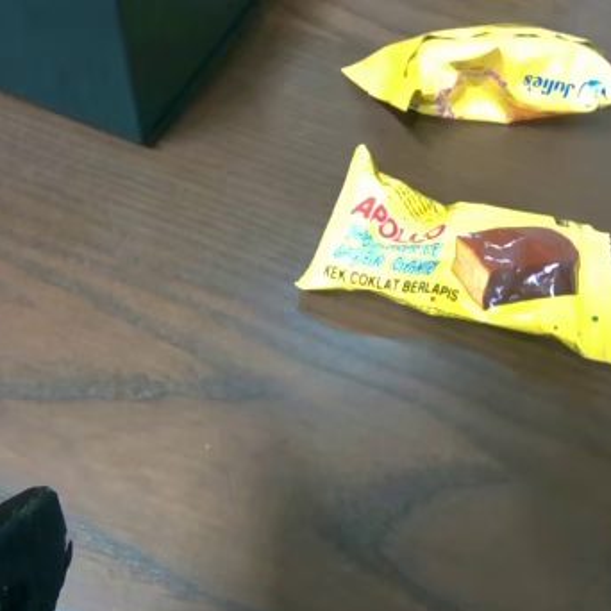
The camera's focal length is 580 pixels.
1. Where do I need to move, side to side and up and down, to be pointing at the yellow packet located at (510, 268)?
Adjust 6 centimetres to the right and 1 centimetre up.
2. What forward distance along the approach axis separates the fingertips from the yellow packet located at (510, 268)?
I'd say 11 centimetres.
